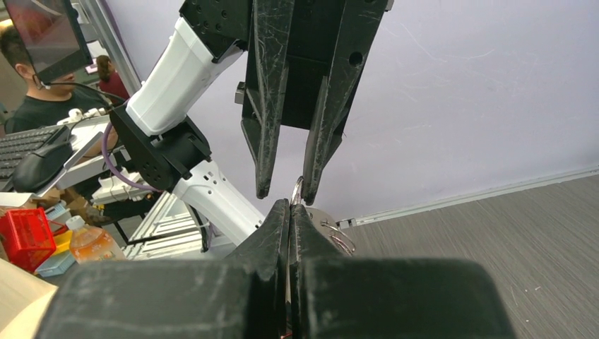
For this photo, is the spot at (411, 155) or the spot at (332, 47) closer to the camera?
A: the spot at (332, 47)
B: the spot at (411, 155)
A
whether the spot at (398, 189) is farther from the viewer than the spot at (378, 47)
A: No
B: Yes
B
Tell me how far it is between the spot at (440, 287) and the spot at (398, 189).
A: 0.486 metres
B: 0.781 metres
B
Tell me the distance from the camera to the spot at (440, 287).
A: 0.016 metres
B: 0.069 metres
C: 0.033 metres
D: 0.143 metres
C
